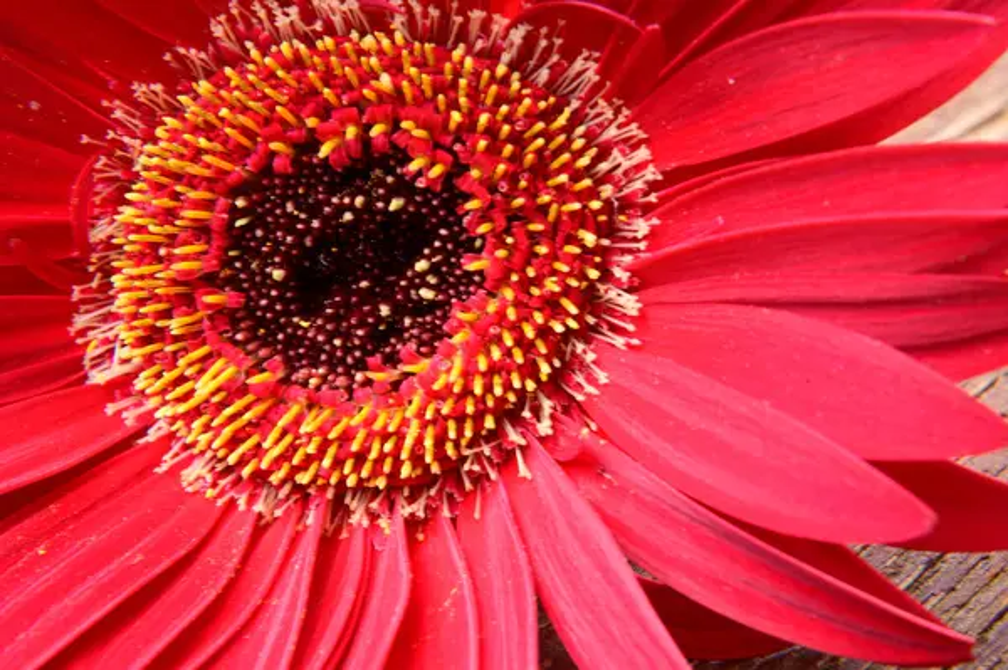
1. Width across the flower center disc at (345, 267), please.
Something like 16 mm.
2. Find the distance between the red petal at (807, 89) and the camera.
I'd estimate 74 mm.
3. distance from camera to the flower center disc at (345, 267)?
Around 93 mm.
